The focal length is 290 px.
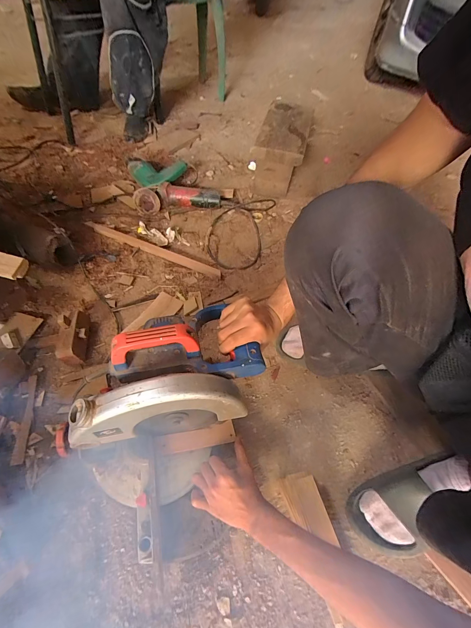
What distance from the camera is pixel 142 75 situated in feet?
3.655

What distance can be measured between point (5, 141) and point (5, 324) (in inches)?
39.65

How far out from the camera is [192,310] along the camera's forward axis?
0.743 metres

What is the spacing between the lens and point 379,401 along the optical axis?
63.9cm

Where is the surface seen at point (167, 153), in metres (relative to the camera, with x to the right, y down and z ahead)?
(-0.286, -0.637, 1.196)

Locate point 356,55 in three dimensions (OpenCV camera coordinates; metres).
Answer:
(0.730, -1.599, 2.045)

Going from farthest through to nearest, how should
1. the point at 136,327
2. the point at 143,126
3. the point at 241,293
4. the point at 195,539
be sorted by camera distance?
1. the point at 143,126
2. the point at 241,293
3. the point at 136,327
4. the point at 195,539

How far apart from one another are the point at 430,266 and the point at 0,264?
0.529m

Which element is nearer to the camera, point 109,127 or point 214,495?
point 214,495

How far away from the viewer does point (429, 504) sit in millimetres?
404

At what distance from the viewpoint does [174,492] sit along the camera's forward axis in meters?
0.459

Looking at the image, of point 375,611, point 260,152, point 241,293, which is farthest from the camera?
point 260,152

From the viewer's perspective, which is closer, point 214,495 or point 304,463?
point 214,495

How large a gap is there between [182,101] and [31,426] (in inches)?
64.12

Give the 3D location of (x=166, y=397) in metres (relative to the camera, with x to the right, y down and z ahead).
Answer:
(-0.093, 0.112, 0.361)

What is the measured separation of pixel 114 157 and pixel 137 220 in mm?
381

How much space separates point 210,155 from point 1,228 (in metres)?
0.801

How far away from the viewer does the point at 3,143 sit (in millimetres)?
1169

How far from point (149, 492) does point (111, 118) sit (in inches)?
61.01

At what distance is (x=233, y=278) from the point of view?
2.742 feet

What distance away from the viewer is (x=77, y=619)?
36.9 cm

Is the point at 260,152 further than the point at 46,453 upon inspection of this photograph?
Yes

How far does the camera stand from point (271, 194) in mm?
1075
